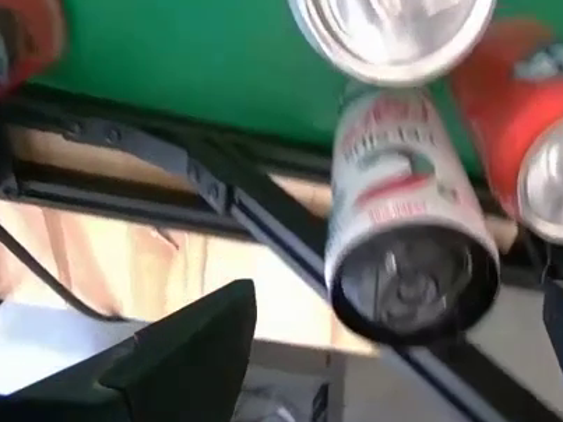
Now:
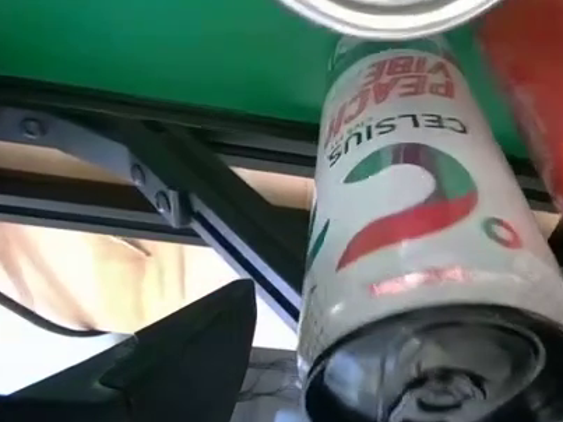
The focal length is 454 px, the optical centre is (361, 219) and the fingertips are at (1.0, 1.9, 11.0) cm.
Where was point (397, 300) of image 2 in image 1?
[384, 217]
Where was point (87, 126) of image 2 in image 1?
[157, 136]
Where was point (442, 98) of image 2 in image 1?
[419, 122]
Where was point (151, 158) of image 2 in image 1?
[207, 160]
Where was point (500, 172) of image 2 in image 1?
[455, 165]
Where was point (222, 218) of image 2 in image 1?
[260, 203]
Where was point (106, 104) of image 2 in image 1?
[174, 122]
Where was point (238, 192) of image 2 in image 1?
[272, 190]
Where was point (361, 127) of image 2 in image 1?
[369, 135]
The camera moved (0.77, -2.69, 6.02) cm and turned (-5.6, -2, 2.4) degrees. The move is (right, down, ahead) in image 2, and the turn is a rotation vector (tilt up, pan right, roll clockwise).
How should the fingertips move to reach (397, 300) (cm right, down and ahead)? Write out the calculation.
In image 1: (384, 217)
Lens distortion: small
Corrected for the turn = (384, 217) rotated by (5.6, 2, -2.4) degrees = (399, 171)
Disparity in y = 171 − 300 = -129 px
Pixels from centre = 171 − 219 = -48 px
Depth = (focal length × move down − pixels from centre × move ahead) ÷ disparity = (454 × (-2.69) − (-48) × 6.02) ÷ (-129) = (-1221.26 − (-288.96)) ÷ (-129) = -932.3 ÷ (-129) = 7.2 cm
Right of the camera = (x − centre x) × depth ÷ focal length = (397 − 361) × 7.2 ÷ 454 = 0.6 cm
Down from the camera = (y − centre y) × depth ÷ focal length = (300 − 219) × 7.2 ÷ 454 = 1.3 cm
From the fingertips = (right, down, depth) − fingertips = (0.6, 1.3, 7.2) − (1.0, 1.9, 11.0) = (-0.4, -0.6, -3.8) cm
If I closed now, would that point be between the fingertips? no
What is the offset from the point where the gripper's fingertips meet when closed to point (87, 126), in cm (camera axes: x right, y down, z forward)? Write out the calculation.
In image 1: (157, 136)
Lens distortion: small
Corrected for the turn = (157, 136) rotated by (5.6, 2, -2.4) degrees = (167, 99)
Disparity in x = 167 − 87 = 80 px
Pixels from centre = 167 − 361 = -194 px
Depth = (focal length × move right − pixels from centre × move ahead) ÷ disparity = (454 × 0.77 − (-194) × 6.02) ÷ 80 = (349.58 − (-1167.88)) ÷ 80 = 1517.46 ÷ 80 = 19.0 cm
Right of the camera = (x − centre x) × depth ÷ focal length = (87 − 361) × 19.0 ÷ 454 = -11.5 cm
Down from the camera = (y − centre y) × depth ÷ focal length = (126 − 219) × 19.0 ÷ 454 = -3.9 cm
From the fingertips = (right, down, depth) − fingertips = (-11.5, -3.9, 19.0) − (1.0, 1.9, 11.0) = (-12.5, -5.8, 8.0) cm
If I closed now, would that point be between the fingertips? no
